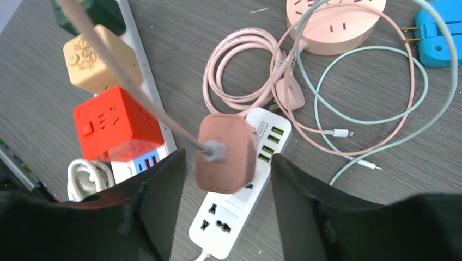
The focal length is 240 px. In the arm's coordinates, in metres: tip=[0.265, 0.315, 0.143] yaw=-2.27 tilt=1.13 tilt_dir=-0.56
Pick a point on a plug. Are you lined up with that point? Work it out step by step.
Plug: pixel (225, 174)
Where the gripper would land if lowered vertically: (227, 157)
Offset right in the picture ~ -0.001 m
Offset up in the picture ~ -0.011 m
Picture right, in the arm's axes = (cos(yaw), sin(yaw)) = (cos(-2.27), sin(-2.27)) = (-0.644, -0.765)
Picture up, in the arm's axes = (-sin(yaw), cos(yaw)) = (0.765, -0.644)
Move = offset right * picture right + offset up * picture up = -0.001 * (-0.644, -0.765) + (-0.011) * (0.765, -0.644) = (-0.008, 0.008) m
New position = tip + move = (0.265, 0.315) + (-0.008, 0.008) = (0.257, 0.323) m
Distance to move = sqrt((-0.008)**2 + 0.008**2) = 0.011 m
Lined up (within 0.02 m)? 0.011 < 0.02, so yes
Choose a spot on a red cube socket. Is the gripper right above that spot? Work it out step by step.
Red cube socket: pixel (119, 133)
Where the gripper would land if lowered vertically: (227, 157)
Offset right in the picture ~ -0.118 m
Offset up in the picture ~ 0.030 m
Picture right, in the arm's axes = (cos(yaw), sin(yaw)) = (cos(-2.27), sin(-2.27)) = (-0.644, -0.765)
Picture up, in the arm's axes = (-sin(yaw), cos(yaw)) = (0.765, -0.644)
Move = offset right * picture right + offset up * picture up = -0.118 * (-0.644, -0.765) + 0.030 * (0.765, -0.644) = (0.099, 0.071) m
New position = tip + move = (0.265, 0.315) + (0.099, 0.071) = (0.364, 0.386) m
Distance to move = sqrt(0.099**2 + 0.071**2) = 0.122 m
Lined up (within 0.02 m)? 0.122 >= 0.02, so no
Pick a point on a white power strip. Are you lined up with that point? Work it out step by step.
White power strip: pixel (225, 212)
Where the gripper would land if lowered vertically: (227, 157)
Offset right in the picture ~ -0.033 m
Offset up in the picture ~ -0.045 m
Picture right, in the arm's axes = (cos(yaw), sin(yaw)) = (cos(-2.27), sin(-2.27)) = (-0.644, -0.765)
Picture up, in the arm's axes = (-sin(yaw), cos(yaw)) = (0.765, -0.644)
Move = offset right * picture right + offset up * picture up = -0.033 * (-0.644, -0.765) + (-0.045) * (0.765, -0.644) = (-0.013, 0.054) m
New position = tip + move = (0.265, 0.315) + (-0.013, 0.054) = (0.252, 0.369) m
Distance to move = sqrt((-0.013)**2 + 0.054**2) = 0.056 m
Lined up (within 0.02 m)? 0.056 >= 0.02, so no
